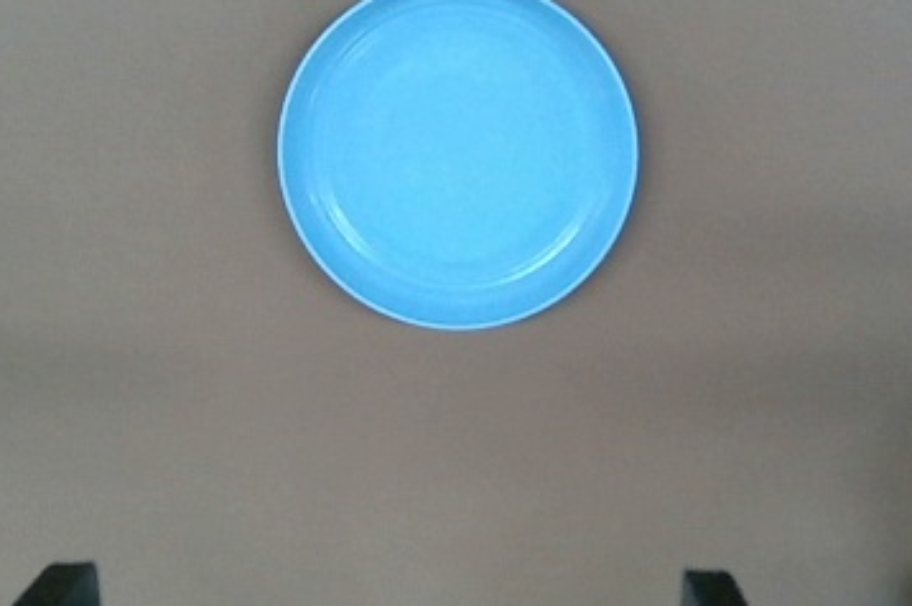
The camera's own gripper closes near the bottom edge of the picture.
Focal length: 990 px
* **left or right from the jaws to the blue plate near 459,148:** Right
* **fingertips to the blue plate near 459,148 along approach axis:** 41.2 centimeters
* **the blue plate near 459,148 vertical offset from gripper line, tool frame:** Up 6.2 centimeters
